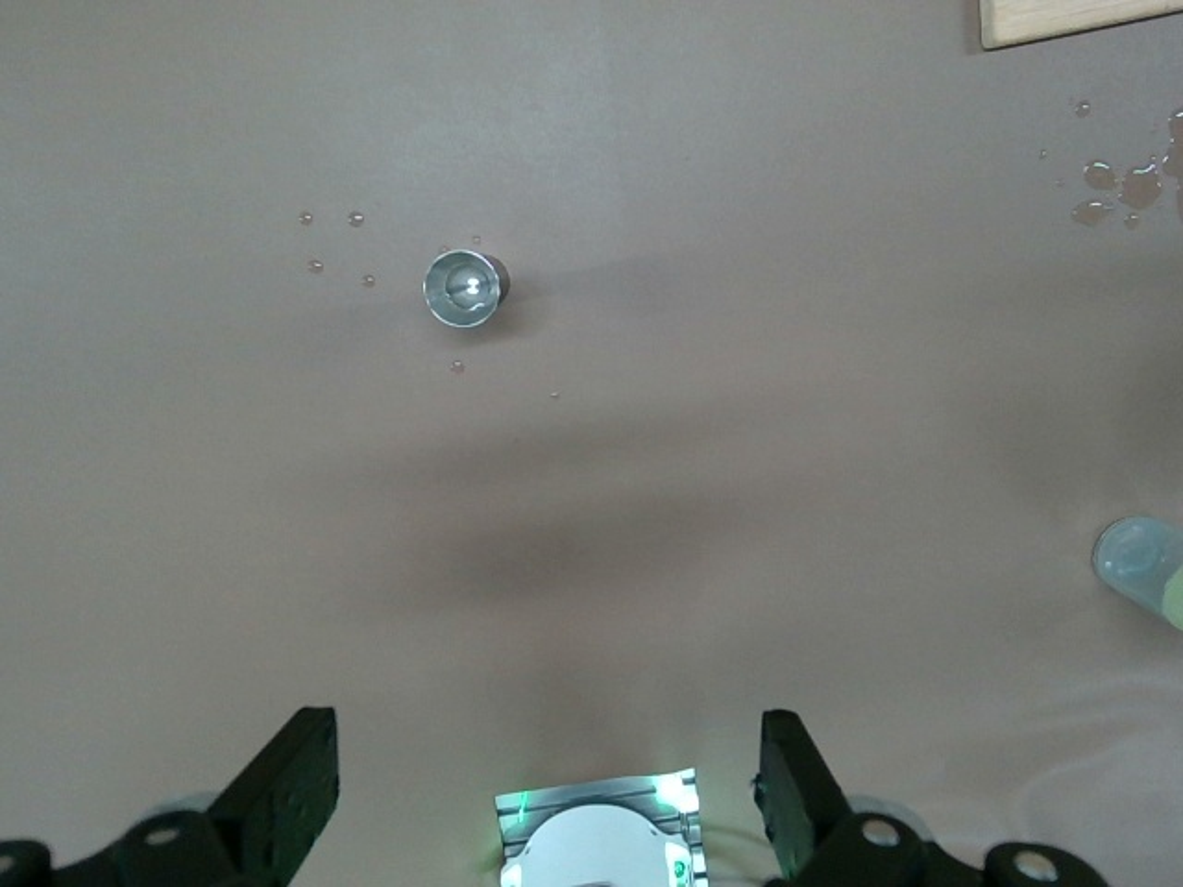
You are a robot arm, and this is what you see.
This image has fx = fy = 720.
the steel jigger located at (464, 289) physical width	5 centimeters
camera depth of the steel jigger located at (464, 289)	45 centimeters
